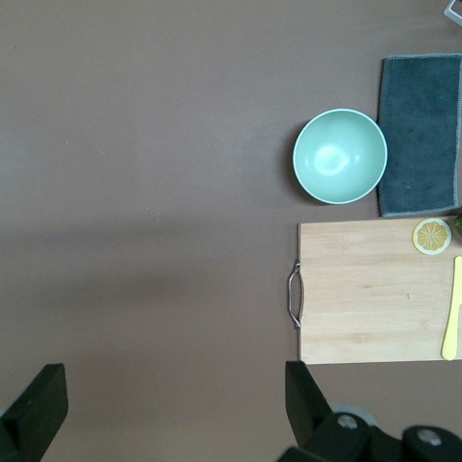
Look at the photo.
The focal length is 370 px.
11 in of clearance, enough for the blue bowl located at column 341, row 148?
yes
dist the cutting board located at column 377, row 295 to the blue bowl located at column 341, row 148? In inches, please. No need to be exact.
roughly 10 in
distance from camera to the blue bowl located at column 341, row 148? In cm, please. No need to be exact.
roughly 56 cm
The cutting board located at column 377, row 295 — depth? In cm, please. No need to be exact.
roughly 59 cm
